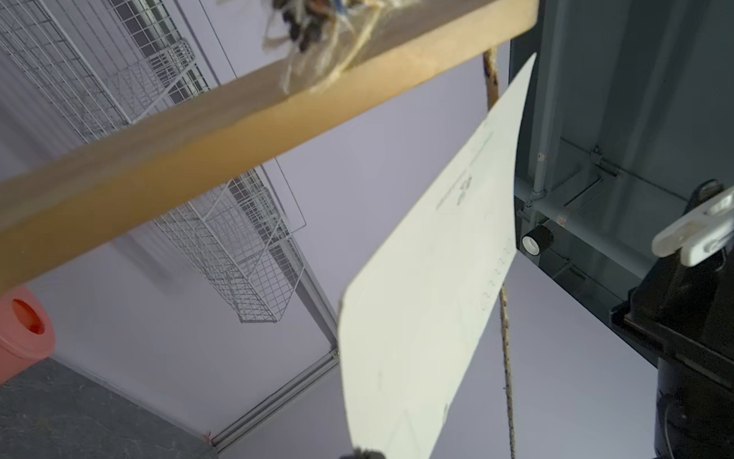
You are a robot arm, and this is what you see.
The real-world distance between point (x=333, y=202) and point (x=192, y=124) is approximately 25.1 inches.
The image puts point (x=333, y=202) at a depth of 28.6 inches.
The image puts point (x=192, y=124) at a depth of 3.6 inches.
Checking point (x=326, y=229) against point (x=286, y=391), the farther from the camera turns out to be point (x=286, y=391).
